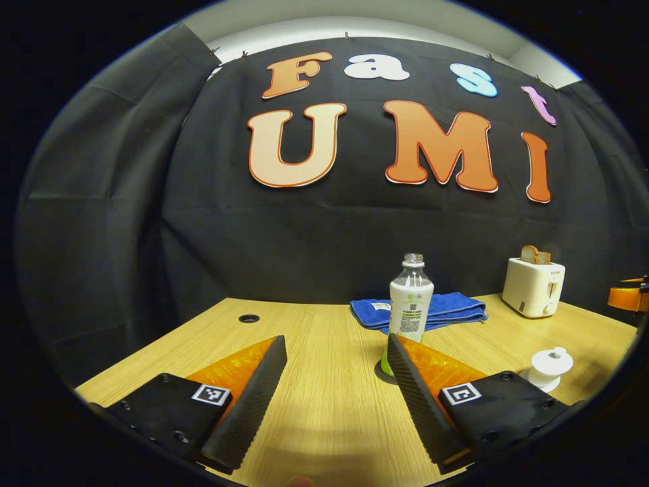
What is the true 3D distance from the spot at 370,406 to the spot at 499,212 in centimeters? Just the number.
Answer: 65.9
How much distance separates the camera from the spot at 215,321 in centimeters? Just the number.
Answer: 47.2
From the viewpoint of this shot, is the spot at 326,128 under 40 cm away? Answer yes or no.
Answer: no
From the camera, how far is the spot at 499,212 in centimeters? Just the number.
Answer: 49.4
